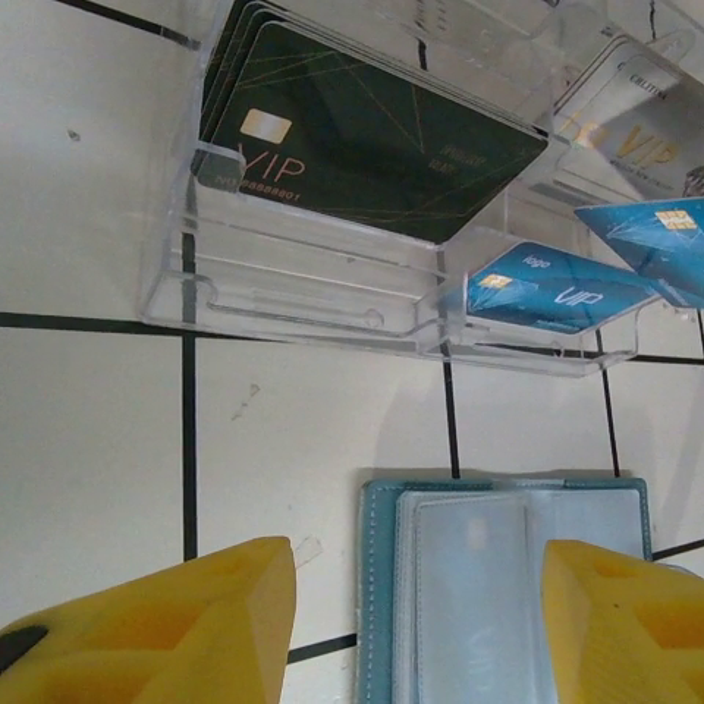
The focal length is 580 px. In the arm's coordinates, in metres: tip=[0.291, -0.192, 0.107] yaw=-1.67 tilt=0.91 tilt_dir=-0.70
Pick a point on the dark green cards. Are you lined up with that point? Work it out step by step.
Dark green cards: pixel (367, 140)
Spot straight below the gripper: (219, 537)
Gap right in the image ≈ 0.012 m
Gap up in the image ≈ 0.106 m
Image right, in the arm's axes = (cos(yaw), sin(yaw)) = (cos(-1.67), sin(-1.67)) = (-0.099, -0.995)
Image up, in the arm's axes = (-sin(yaw), cos(yaw)) = (0.995, -0.099)
Move = gap right · image right + gap up · image up = 0.012 · (-0.099, -0.995) + 0.106 · (0.995, -0.099) = (0.104, -0.022) m
Target = tip + move = (0.291, -0.192) + (0.104, -0.022) = (0.395, -0.214) m
Length of the move = √(0.104² + (-0.022)²) = 0.106 m
Lined up (within 0.02 m)? 0.106 ≥ 0.02, so no
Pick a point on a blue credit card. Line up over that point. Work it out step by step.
Blue credit card: pixel (690, 248)
Spot straight below the gripper: (219, 537)
Gap right in the image ≈ 0.104 m
Gap up in the image ≈ 0.085 m
Image right, in the arm's axes = (cos(yaw), sin(yaw)) = (cos(-1.67), sin(-1.67)) = (-0.099, -0.995)
Image up, in the arm's axes = (-sin(yaw), cos(yaw)) = (0.995, -0.099)
Move = gap right · image right + gap up · image up = 0.104 · (-0.099, -0.995) + 0.085 · (0.995, -0.099) = (0.074, -0.112) m
Target = tip + move = (0.291, -0.192) + (0.074, -0.112) = (0.365, -0.304) m
Length of the move = √(0.074² + (-0.112)²) = 0.134 m
Already lined up (within 0.02 m)? 0.134 ≥ 0.02, so no
